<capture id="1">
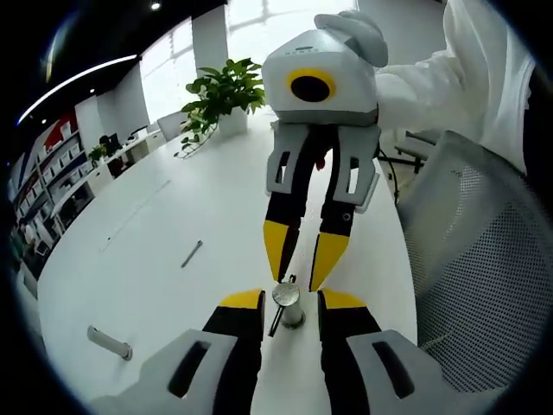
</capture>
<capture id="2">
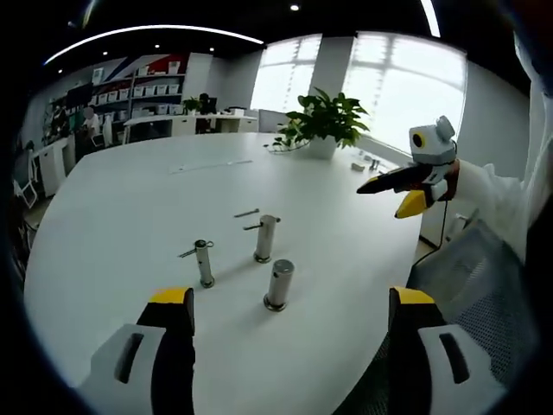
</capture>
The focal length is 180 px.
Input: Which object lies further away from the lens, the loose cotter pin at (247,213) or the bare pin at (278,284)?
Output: the loose cotter pin
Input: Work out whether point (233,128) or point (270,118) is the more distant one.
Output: point (233,128)
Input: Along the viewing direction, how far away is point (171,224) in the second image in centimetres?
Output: 26.0 cm
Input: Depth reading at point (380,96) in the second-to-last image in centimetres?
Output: 12.9 cm
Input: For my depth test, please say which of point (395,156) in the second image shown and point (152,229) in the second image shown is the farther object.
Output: point (395,156) in the second image shown
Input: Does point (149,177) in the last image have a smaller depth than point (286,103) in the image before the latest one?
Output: no
